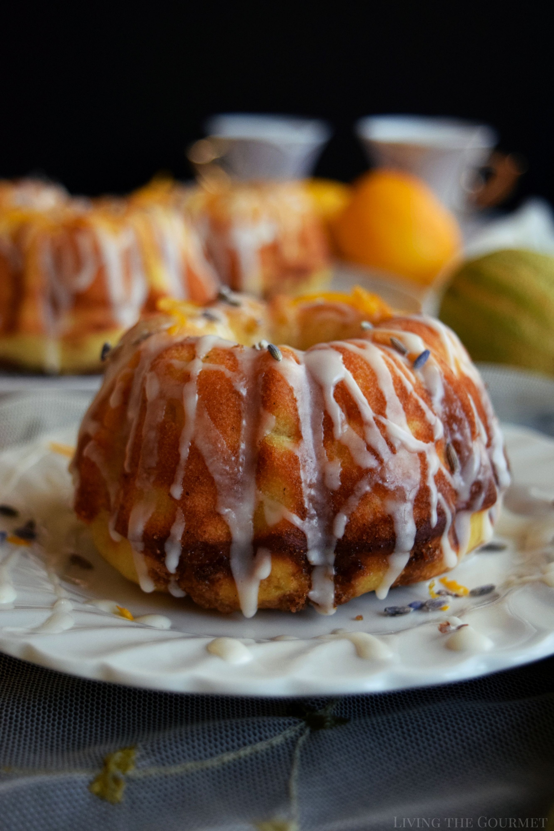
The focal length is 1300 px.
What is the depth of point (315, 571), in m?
0.34
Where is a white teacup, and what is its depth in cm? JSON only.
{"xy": [430, 150], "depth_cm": 69.7}
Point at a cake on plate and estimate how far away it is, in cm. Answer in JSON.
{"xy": [288, 451], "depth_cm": 33.4}
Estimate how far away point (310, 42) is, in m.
0.99
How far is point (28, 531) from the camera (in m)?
0.36
